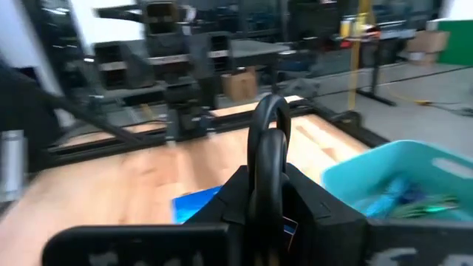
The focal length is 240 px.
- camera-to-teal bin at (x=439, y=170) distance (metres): 0.36
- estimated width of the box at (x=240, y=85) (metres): 0.45
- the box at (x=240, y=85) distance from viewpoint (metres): 3.26
